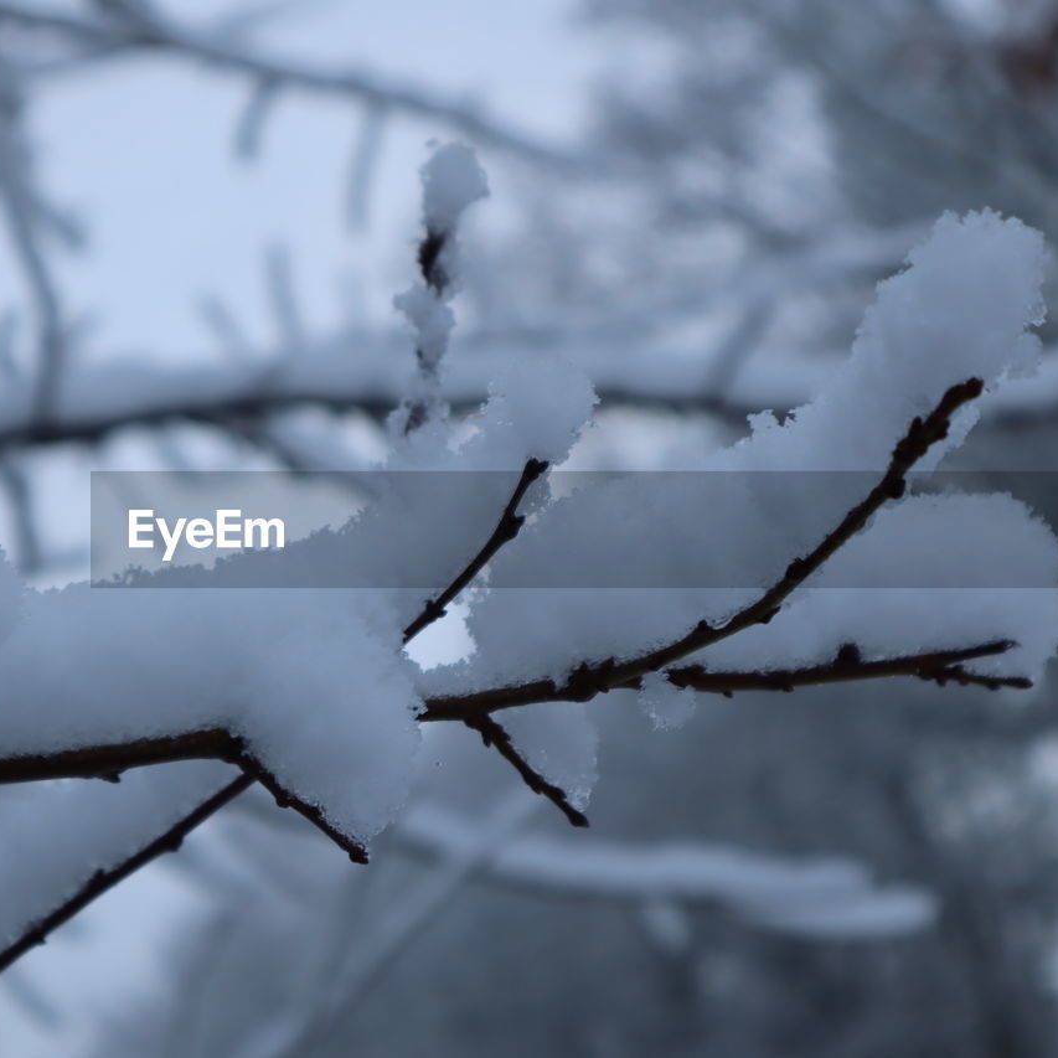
<question>size check: the frost on twig located at (437, 273) or the thin dark branch located at (752, 612), which wins?</question>
<answer>The thin dark branch</answer>
<question>Camera distance of the frost on twig located at (437, 273)?</question>
<answer>Approx. 36.8cm</answer>
